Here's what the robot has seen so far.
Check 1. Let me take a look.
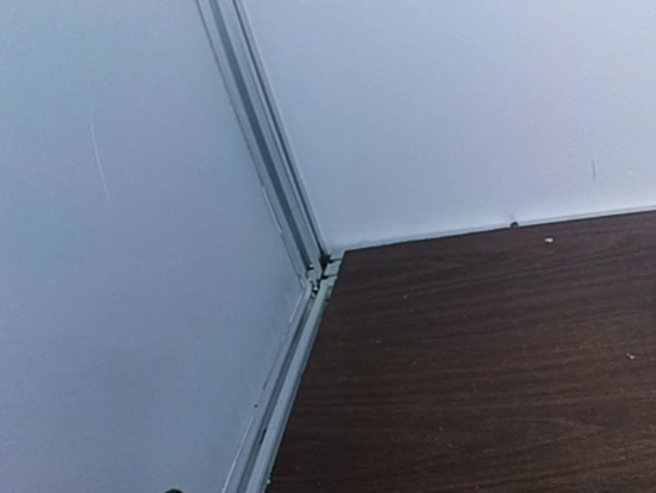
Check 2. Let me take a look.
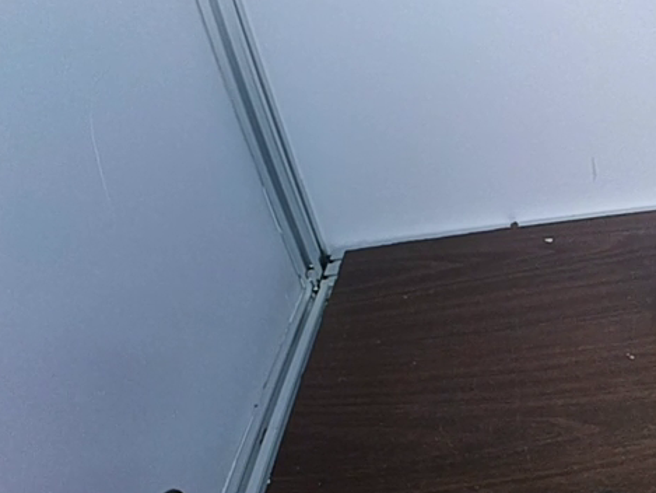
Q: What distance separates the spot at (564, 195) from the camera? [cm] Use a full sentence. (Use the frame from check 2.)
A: Measured from the camera, the spot at (564, 195) is 42.9 centimetres away.
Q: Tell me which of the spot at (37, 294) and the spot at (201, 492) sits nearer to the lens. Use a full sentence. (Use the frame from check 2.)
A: Of the spot at (37, 294) and the spot at (201, 492), the camera is closer to the spot at (37, 294).
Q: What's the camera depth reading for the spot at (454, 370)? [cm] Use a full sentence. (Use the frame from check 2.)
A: The camera is separated from the spot at (454, 370) by 29.8 centimetres.
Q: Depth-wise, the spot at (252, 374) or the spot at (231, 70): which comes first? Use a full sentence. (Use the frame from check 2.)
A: Between the spot at (252, 374) and the spot at (231, 70), the one more in the foreground is the spot at (252, 374).
